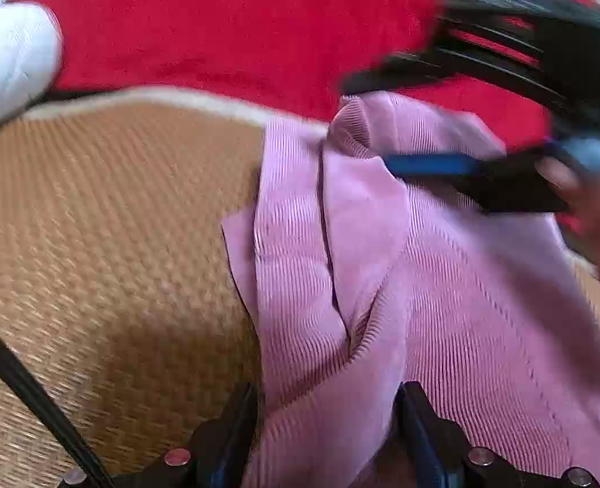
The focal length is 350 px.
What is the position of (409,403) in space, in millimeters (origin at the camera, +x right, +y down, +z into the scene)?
(36, 51, 102)

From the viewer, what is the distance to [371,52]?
434 millimetres

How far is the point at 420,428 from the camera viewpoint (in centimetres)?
8.8

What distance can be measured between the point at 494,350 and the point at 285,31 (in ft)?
1.52

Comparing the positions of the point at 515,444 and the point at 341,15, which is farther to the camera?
the point at 341,15

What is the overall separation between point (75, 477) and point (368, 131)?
22.1 centimetres

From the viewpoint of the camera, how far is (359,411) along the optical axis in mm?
101

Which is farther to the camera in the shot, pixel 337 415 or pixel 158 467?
pixel 337 415

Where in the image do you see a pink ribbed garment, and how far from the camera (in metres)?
(445, 307), 0.148 metres

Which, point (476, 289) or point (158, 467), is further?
point (476, 289)

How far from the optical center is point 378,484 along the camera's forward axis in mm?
95

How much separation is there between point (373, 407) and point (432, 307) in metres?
0.06

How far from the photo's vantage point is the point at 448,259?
0.549 ft

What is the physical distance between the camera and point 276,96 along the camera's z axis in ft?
1.55

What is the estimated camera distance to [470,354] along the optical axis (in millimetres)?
132

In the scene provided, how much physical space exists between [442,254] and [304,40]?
1.304 ft

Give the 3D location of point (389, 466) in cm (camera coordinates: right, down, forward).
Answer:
(3.0, 7.5, 9.9)

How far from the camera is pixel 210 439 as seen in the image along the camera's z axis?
0.08 m

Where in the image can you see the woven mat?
(57, 273)
